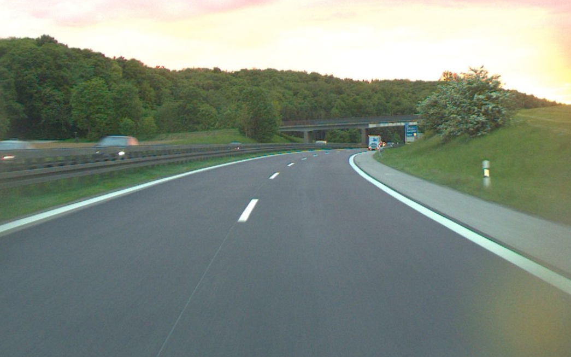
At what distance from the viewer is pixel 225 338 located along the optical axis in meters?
6.84

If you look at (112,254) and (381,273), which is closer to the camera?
(381,273)

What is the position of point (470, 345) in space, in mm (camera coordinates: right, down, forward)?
(1382, 1182, 6586)

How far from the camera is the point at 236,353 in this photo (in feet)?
20.7

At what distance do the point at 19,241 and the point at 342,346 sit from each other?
763 centimetres

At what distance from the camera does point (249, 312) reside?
25.6 feet

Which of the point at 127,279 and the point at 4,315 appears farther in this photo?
the point at 127,279

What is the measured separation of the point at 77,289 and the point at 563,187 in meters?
16.0

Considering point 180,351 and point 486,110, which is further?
point 486,110

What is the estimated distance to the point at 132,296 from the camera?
8.64m

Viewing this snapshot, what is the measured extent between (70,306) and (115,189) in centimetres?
1757

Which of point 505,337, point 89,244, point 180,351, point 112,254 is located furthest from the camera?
point 89,244

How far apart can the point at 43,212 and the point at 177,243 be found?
5.46m

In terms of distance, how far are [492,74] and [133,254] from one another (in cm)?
4803

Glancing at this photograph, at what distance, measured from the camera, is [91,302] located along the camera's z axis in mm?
8294

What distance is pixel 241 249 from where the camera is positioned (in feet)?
39.6

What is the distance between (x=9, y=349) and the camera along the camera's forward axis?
21.3 ft

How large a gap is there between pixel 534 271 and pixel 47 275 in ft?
18.3

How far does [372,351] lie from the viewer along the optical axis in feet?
21.1

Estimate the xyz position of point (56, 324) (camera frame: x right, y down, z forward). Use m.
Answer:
(-1.89, 1.14, 7.38)

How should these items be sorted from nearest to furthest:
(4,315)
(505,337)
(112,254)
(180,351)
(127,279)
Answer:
(180,351), (505,337), (4,315), (127,279), (112,254)

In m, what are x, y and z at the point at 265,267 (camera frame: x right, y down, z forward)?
(-0.23, 0.99, 10.46)

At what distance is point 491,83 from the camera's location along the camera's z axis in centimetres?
5649
